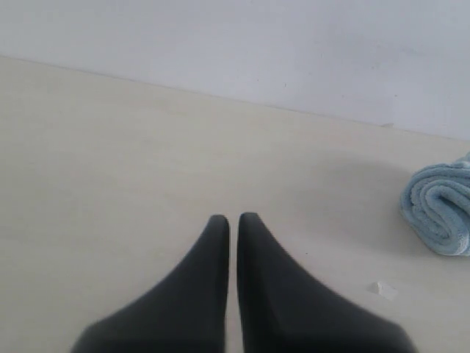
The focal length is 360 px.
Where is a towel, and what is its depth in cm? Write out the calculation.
Location: (435, 201)
Edge pixels: (435, 165), (435, 251)
Apparent size = 251 - 165 = 86 px
Physical size ≈ 9.5 cm
Depth = focal length * physical size / apparent size = 360 * 9.5 / 86 = 39.8 cm
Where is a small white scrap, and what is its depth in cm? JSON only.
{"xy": [380, 288], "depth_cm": 35.1}
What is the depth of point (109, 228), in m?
0.35
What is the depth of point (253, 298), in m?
0.07
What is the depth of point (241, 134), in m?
0.55
